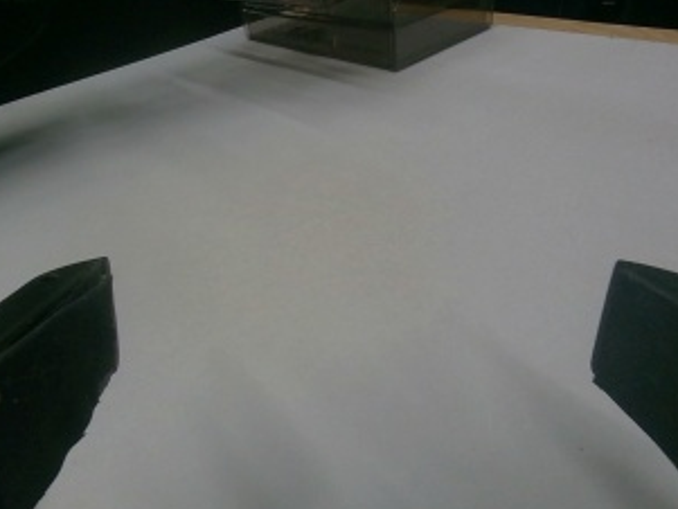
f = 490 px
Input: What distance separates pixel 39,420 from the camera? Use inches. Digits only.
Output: 2.5
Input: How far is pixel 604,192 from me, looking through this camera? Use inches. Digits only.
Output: 9.7
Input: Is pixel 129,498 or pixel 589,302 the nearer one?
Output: pixel 129,498
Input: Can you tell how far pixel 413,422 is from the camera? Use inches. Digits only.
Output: 6.3
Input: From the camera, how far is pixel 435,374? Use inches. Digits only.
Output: 6.8
